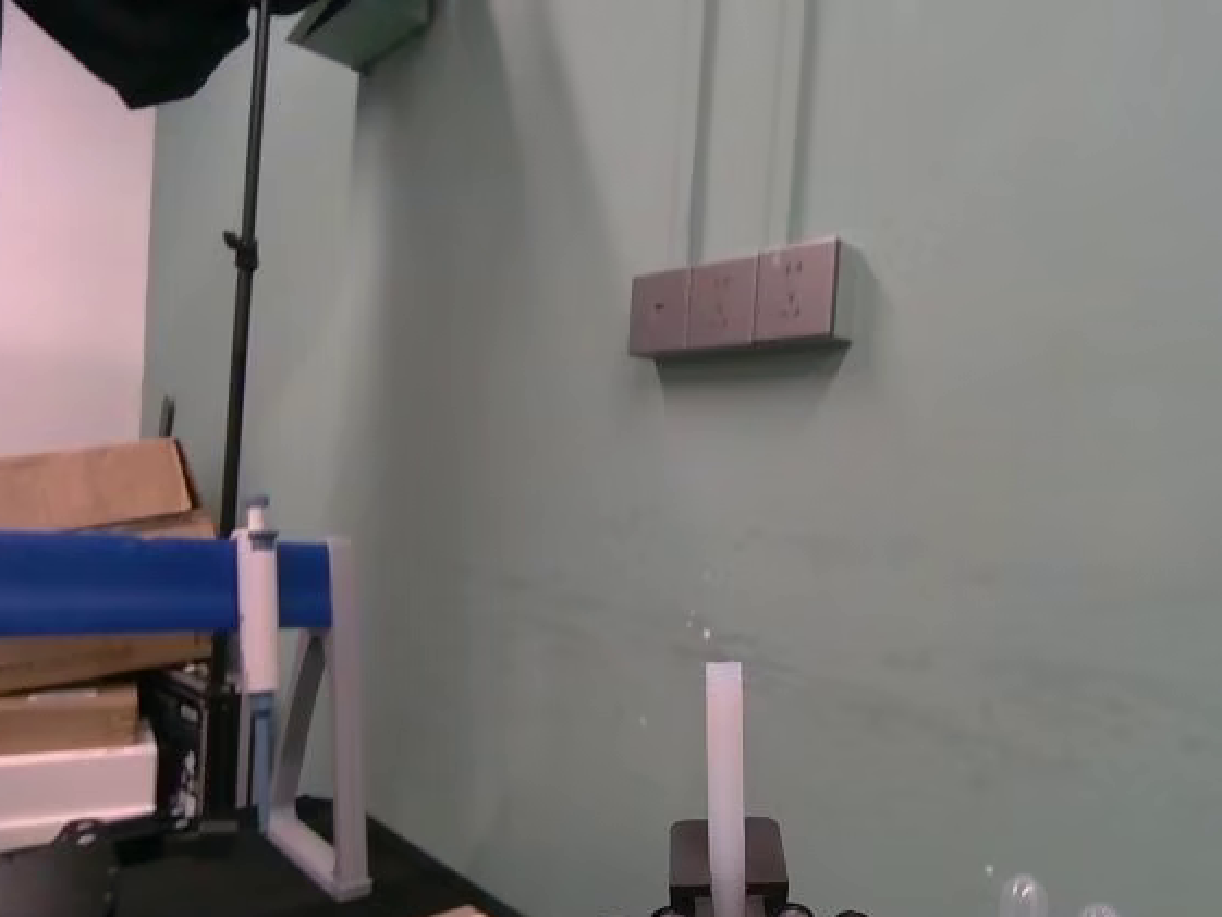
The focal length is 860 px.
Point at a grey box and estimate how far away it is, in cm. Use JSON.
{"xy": [661, 292], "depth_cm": 91.3}
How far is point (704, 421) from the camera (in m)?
0.913
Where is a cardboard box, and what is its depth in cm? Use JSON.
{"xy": [57, 719], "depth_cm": 155.8}
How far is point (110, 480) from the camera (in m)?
1.634
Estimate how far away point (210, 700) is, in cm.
114.8
